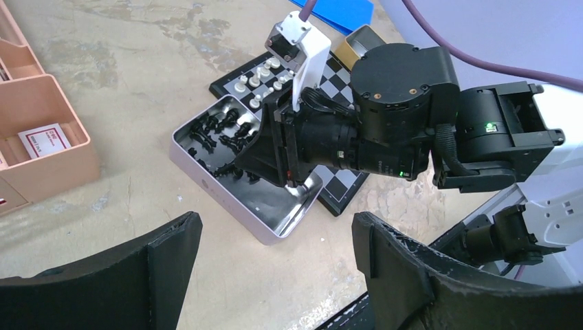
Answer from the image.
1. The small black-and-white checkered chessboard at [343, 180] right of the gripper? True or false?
True.
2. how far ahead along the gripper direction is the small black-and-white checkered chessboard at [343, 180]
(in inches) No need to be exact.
Approx. 9 inches.
